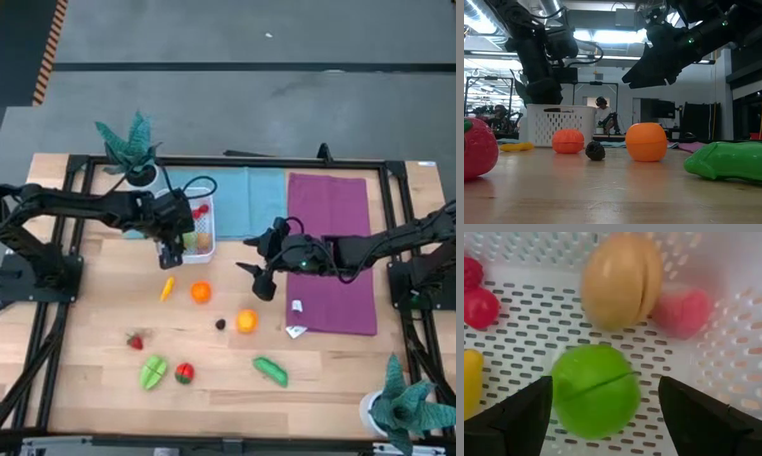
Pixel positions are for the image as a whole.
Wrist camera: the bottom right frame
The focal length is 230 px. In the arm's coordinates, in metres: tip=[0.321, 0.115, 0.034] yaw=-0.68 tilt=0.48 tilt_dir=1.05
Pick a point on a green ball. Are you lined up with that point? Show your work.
Green ball: at (594, 390)
Where the gripper would land: (608, 386)
Error right in the picture ≈ -0.007 m
Error up in the picture ≈ -0.001 m
Picture right, in the arm's axes = (cos(yaw), sin(yaw)) = (cos(-0.68), sin(-0.68)) = (0.778, -0.629)
Picture up, in the arm's axes = (-sin(yaw), cos(yaw)) = (0.629, 0.778)
Move = error right × picture right + error up × picture up = -0.007 × (0.778, -0.629) + (-0.001) × (0.629, 0.778) = (-0.006, 0.004) m
Goal = tip + move = (0.321, 0.115) + (-0.006, 0.004) = (0.315, 0.119) m
Distance to move = √((-0.006)² + 0.004²) = 0.007 m
Lined up (within 0.02 m)? 0.007 < 0.02, so yes
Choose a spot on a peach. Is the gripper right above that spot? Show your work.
Peach: at (621, 280)
Where the gripper would land: (608, 386)
Error right in the picture ≈ 0.008 m
Error up in the picture ≈ 0.054 m
Picture right, in the arm's axes = (cos(yaw), sin(yaw)) = (cos(-0.68), sin(-0.68)) = (0.778, -0.629)
Picture up, in the arm's axes = (-sin(yaw), cos(yaw)) = (0.629, 0.778)
Move = error right × picture right + error up × picture up = 0.008 × (0.778, -0.629) + 0.054 × (0.629, 0.778) = (0.040, 0.037) m
Goal = tip + move = (0.321, 0.115) + (0.040, 0.037) = (0.361, 0.152) m
Distance to move = √(0.040² + 0.037²) = 0.054 m
Lined up (within 0.02 m)? 0.054 ≥ 0.02, so no
